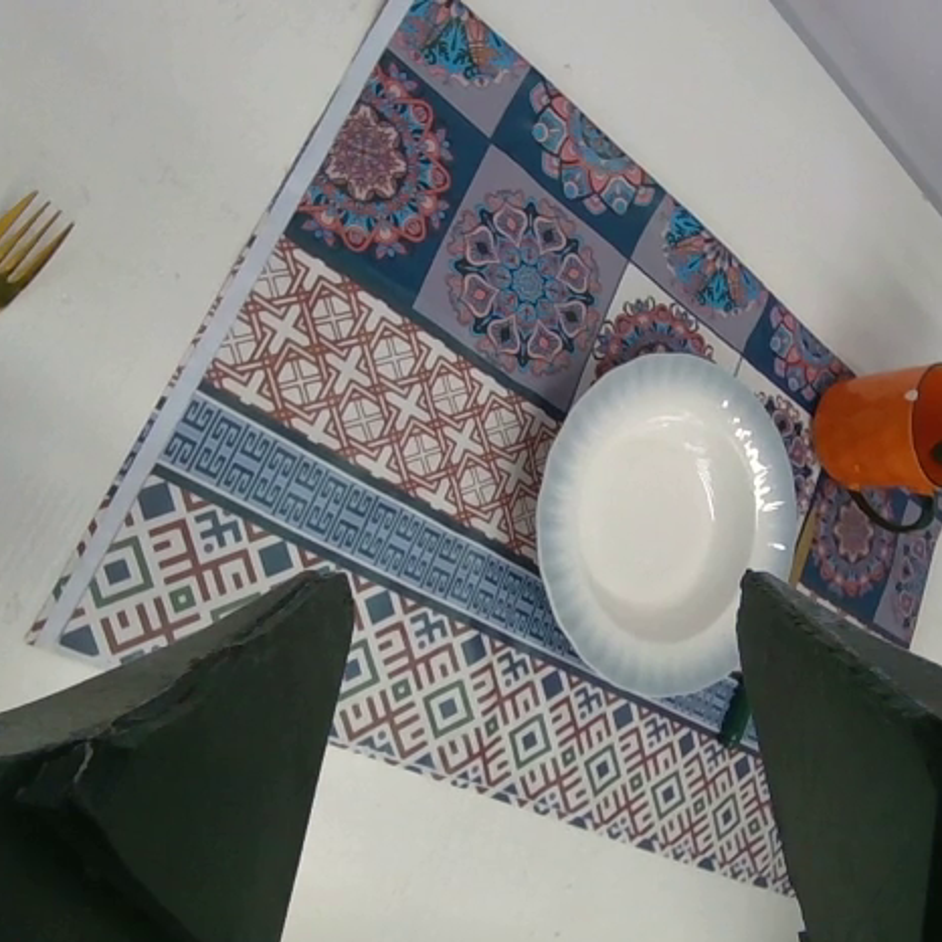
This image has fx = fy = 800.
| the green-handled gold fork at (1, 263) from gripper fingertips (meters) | 0.31 |
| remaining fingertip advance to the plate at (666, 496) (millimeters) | 248 |
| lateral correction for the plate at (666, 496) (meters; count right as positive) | 0.08 |
